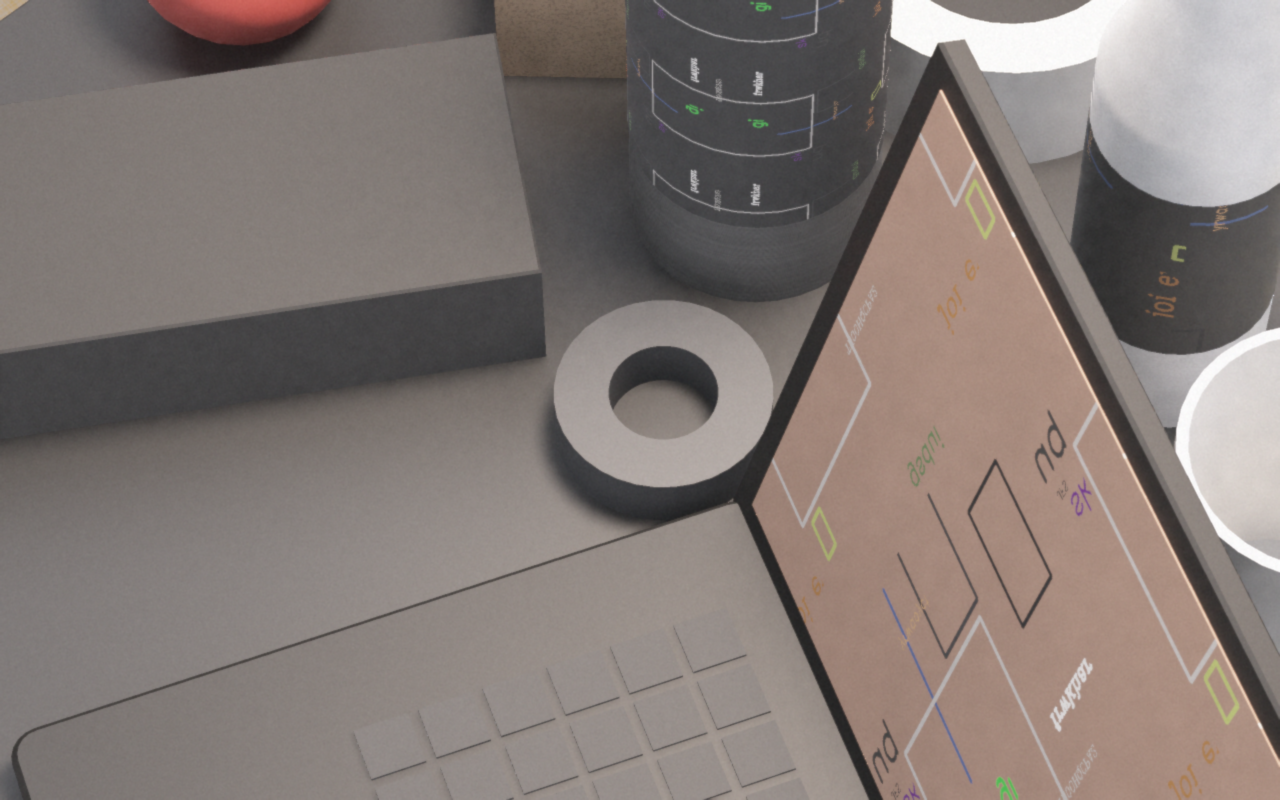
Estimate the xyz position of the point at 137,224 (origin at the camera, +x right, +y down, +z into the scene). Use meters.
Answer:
(-0.146, -0.051, 1.208)

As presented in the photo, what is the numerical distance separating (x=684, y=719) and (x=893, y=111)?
21.8cm

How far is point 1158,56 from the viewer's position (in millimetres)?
1095

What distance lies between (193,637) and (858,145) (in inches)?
9.34

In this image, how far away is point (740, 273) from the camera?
1235mm

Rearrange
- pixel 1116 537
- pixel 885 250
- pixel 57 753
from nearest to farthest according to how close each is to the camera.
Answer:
pixel 1116 537 < pixel 885 250 < pixel 57 753

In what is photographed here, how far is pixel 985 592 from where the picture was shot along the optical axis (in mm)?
1064

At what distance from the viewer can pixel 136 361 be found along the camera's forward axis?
3.943 ft

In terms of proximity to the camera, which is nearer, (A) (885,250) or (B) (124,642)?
(A) (885,250)

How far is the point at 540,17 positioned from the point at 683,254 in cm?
8.9

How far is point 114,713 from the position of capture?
1.164 m

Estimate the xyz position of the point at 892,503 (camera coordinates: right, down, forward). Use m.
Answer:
(0.067, 0.027, 1.105)

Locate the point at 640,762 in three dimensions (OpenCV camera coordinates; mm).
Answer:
(0, 100, 1155)

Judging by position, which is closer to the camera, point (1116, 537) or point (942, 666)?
point (1116, 537)

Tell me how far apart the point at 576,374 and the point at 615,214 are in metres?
0.072

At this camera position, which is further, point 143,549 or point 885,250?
point 143,549

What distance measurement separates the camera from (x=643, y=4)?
1.153 meters

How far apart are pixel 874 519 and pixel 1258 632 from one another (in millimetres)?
181

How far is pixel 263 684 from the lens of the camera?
3.833 feet

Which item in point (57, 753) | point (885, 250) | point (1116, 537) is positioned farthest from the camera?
point (57, 753)

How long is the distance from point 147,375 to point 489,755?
15.6 centimetres

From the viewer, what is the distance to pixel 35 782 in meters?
1.153

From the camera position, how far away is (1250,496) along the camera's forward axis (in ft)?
3.860
